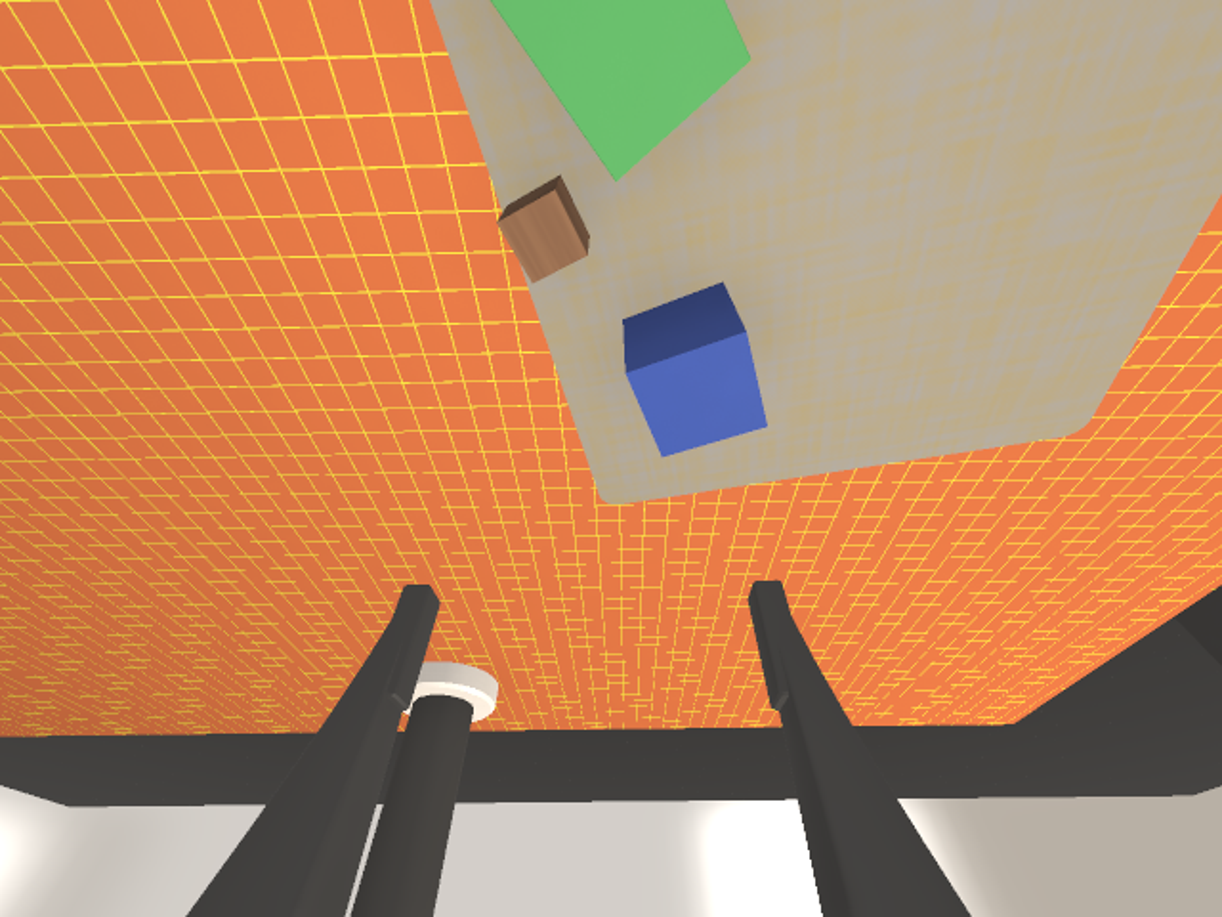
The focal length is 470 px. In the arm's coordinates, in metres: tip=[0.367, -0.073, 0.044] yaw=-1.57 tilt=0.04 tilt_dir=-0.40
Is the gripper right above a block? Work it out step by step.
Block: pixel (694, 371)
Going straight down, the gripper lands at: (599, 346)
Offset right in the picture ≈ 0.035 m
Offset up in the picture ≈ 0.011 m (measured parallel to the ground, though from here the point appears below the landing spot)
Picture right, in the arm's axes = (cos(yaw), sin(yaw)) = (cos(-1.57), sin(-1.57)) = (0.001, -1.000)
Picture up, in the arm's axes = (-sin(yaw), cos(yaw)) = (1.000, 0.001)
Move = offset right * picture right + offset up * picture up = 0.035 * (0.001, -1.000) + 0.011 * (1.000, 0.001) = (0.011, -0.035) m
New position = tip + move = (0.367, -0.073) + (0.011, -0.035) = (0.378, -0.108) m
Distance to move = sqrt(0.011^2 + (-0.035)^2) = 0.037 m
Lined up (within 0.02 m)? 0.037 >= 0.02, so no
